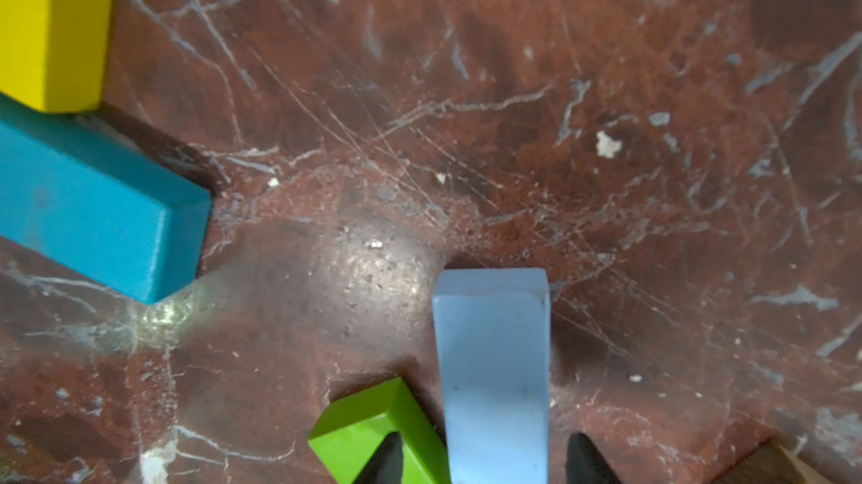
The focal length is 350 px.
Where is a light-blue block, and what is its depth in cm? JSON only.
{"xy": [489, 304], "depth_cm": 8.5}
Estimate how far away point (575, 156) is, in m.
0.09
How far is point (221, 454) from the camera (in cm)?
12.9
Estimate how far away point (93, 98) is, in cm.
8.8
